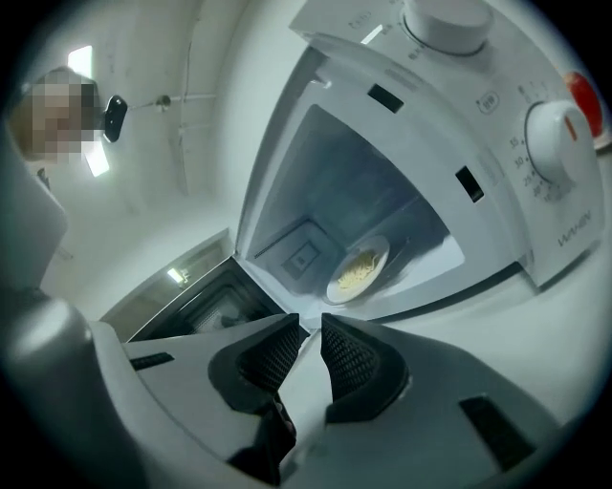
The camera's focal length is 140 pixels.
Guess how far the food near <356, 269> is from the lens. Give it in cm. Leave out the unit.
20.8
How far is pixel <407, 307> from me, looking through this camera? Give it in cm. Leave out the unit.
13.4
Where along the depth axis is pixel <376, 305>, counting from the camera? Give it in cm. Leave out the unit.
15.9
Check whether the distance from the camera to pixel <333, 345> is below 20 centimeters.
yes
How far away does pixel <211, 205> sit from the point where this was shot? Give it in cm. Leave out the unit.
228.8
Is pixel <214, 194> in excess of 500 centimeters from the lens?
no
